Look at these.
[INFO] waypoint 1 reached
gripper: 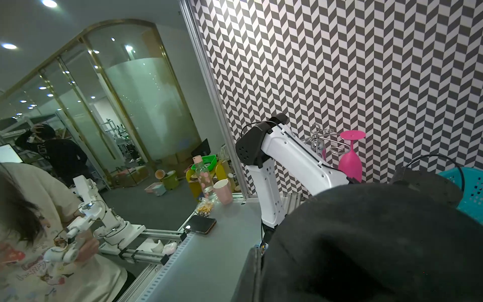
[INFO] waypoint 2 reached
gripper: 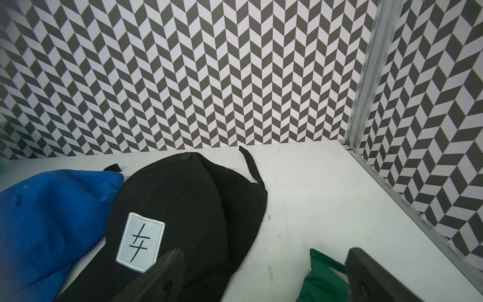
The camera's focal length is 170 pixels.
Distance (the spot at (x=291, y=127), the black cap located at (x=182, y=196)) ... 35.0 centimeters
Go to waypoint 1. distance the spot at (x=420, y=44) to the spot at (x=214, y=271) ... 88.3 centimeters
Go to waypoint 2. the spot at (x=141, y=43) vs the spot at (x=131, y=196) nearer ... The spot at (x=131, y=196)
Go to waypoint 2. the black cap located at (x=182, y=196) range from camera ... 20.8 centimeters
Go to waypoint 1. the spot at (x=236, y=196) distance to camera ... 89.5 centimeters
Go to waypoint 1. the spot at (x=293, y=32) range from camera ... 54.6 centimeters
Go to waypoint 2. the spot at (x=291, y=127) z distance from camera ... 46.9 centimeters
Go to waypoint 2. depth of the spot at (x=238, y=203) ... 27.8 centimeters
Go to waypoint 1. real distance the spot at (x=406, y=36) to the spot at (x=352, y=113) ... 22.6 centimeters
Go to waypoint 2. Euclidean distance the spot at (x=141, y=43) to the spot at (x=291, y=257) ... 46.2 centimeters
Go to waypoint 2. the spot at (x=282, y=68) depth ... 39.6 centimeters
